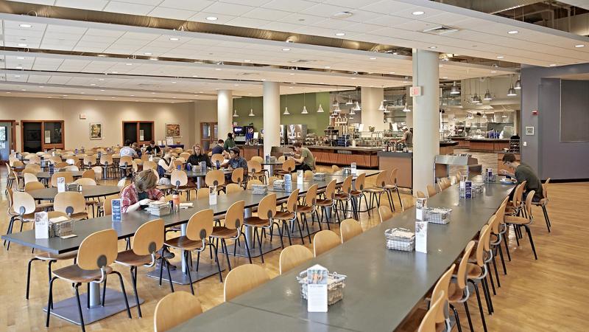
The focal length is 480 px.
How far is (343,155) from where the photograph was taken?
57.8 ft

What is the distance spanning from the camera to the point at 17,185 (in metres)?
9.34

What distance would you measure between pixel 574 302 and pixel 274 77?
11.3 meters

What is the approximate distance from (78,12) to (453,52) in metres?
7.09

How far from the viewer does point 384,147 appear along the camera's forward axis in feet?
53.8

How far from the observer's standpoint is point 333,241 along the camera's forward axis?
3.97 meters

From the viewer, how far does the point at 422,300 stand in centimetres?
272

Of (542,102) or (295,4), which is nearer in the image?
(295,4)

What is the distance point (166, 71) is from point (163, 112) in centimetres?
1344

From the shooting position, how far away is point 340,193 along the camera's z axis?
8.20 metres

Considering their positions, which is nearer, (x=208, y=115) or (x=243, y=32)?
(x=243, y=32)

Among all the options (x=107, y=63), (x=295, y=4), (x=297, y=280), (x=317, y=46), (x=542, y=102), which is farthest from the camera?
(x=542, y=102)

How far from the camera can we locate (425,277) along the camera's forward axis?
3021 mm

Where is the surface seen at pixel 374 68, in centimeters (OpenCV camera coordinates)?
(212, -259, 1267)

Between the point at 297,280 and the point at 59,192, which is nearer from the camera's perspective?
the point at 297,280

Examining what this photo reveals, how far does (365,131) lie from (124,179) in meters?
12.5

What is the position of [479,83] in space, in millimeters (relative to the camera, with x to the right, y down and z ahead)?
(7790, -3484, 20078)

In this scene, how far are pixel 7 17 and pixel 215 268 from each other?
437 centimetres

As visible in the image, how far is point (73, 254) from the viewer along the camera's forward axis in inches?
176

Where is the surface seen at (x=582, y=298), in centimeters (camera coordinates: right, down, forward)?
(286, 132, 475)

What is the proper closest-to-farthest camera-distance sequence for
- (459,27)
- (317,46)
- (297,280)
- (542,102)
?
(297,280) < (459,27) < (317,46) < (542,102)

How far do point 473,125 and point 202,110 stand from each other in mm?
14211

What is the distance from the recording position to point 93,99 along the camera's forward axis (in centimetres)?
2248
